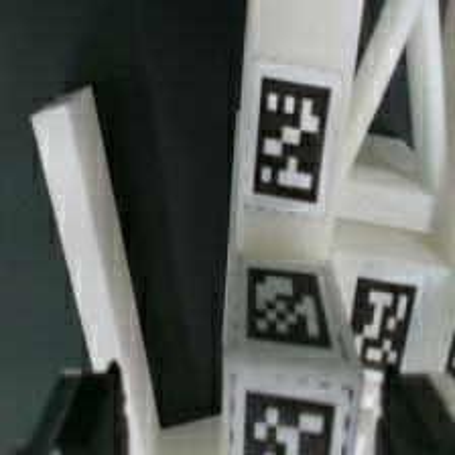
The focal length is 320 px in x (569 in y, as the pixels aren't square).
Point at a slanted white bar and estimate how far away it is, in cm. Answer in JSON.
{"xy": [68, 137], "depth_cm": 16.7}
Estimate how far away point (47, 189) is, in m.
0.205
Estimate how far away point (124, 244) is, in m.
0.213
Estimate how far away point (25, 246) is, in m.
0.214
